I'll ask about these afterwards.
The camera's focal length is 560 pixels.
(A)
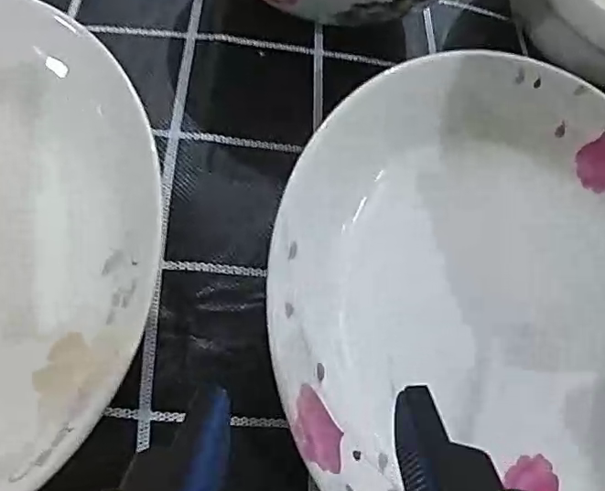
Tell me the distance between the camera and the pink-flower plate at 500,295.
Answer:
185 mm
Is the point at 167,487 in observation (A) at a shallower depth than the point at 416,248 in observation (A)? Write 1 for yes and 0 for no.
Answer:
1
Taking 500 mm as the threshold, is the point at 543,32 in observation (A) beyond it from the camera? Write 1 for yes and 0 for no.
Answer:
0
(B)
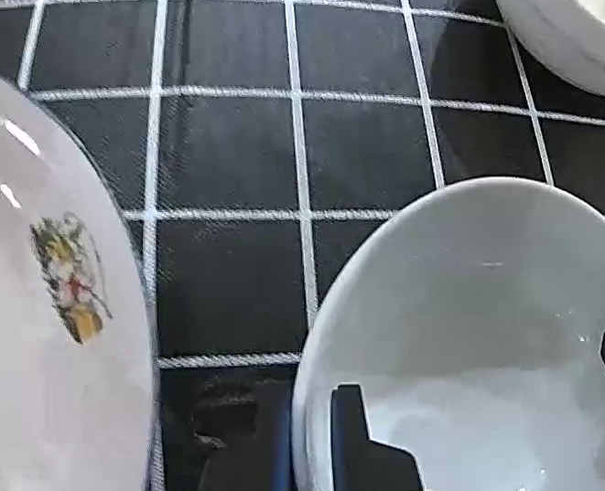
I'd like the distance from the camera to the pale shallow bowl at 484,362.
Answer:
163 mm
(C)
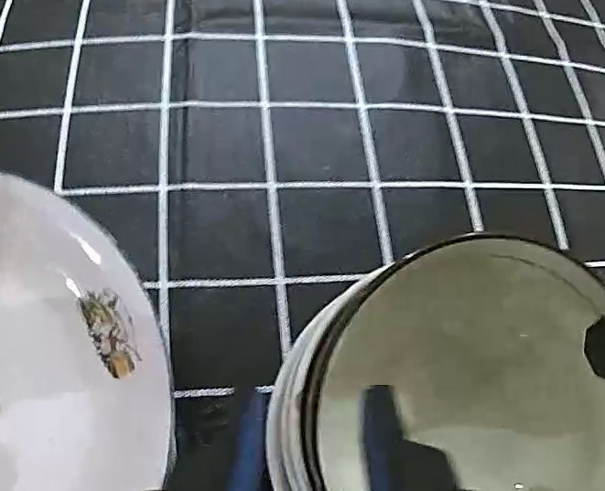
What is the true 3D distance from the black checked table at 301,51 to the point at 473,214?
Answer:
134 mm
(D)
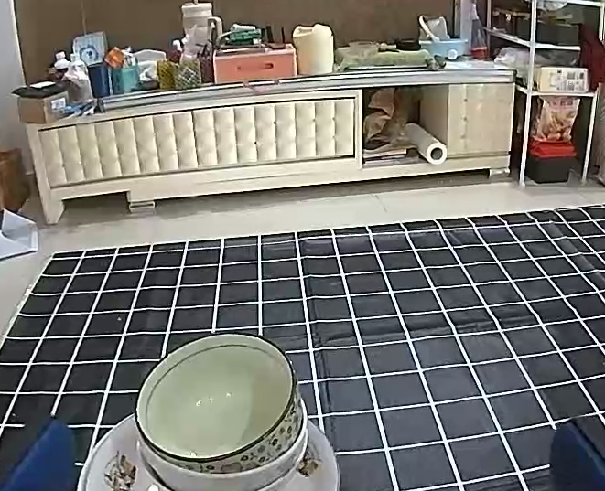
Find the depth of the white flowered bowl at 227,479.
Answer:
316 mm
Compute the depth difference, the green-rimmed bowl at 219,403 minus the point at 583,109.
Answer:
-1642 mm
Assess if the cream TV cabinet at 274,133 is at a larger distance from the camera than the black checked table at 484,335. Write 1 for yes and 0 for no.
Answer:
1
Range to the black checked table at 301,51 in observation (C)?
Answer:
310 mm
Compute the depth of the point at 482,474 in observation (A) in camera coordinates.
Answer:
83 mm
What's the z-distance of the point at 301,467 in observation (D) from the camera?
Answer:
408 mm
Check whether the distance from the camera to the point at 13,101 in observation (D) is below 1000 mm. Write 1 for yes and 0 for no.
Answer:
0
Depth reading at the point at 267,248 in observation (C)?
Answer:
262 mm
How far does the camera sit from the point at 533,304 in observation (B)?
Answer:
160 mm
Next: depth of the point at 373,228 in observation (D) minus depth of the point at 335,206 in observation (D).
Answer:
-1146 mm
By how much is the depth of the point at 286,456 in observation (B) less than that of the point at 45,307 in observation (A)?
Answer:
52 mm
